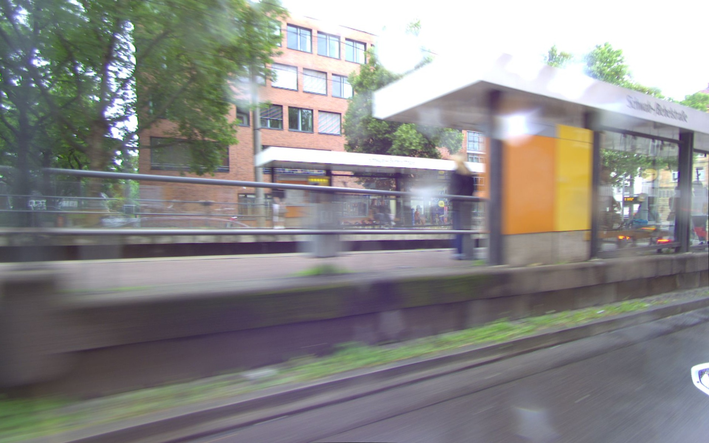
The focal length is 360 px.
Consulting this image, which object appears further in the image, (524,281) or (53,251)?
(524,281)

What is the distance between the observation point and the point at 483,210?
5.02 m

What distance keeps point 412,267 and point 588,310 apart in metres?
3.10

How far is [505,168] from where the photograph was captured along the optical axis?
16.3 feet

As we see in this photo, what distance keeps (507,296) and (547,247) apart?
1201 mm

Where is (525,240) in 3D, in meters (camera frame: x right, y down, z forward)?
(2.40, 0.22, 5.19)

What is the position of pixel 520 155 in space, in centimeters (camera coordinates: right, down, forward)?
(228, -92, 507)

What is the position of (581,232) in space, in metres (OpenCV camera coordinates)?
(3.64, 0.12, 5.91)

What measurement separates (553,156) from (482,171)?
1242 mm

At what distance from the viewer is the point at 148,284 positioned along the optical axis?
3.74m

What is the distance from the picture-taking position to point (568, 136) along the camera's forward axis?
564 centimetres

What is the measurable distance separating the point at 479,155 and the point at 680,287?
6151 mm

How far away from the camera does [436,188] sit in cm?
2999

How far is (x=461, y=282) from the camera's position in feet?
14.6

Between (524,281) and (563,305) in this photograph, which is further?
(563,305)

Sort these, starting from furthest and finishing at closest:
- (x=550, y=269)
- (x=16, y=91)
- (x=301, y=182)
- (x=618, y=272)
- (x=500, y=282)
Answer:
(x=301, y=182) > (x=618, y=272) > (x=550, y=269) > (x=500, y=282) > (x=16, y=91)

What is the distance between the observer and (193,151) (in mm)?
21855

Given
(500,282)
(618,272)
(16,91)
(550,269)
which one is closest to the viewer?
(16,91)

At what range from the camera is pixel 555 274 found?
17.5 ft

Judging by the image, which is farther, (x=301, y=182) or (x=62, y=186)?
(x=301, y=182)

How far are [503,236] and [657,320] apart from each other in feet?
11.0

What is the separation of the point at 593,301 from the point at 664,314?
1326 mm

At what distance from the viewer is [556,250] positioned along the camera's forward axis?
18.4 feet
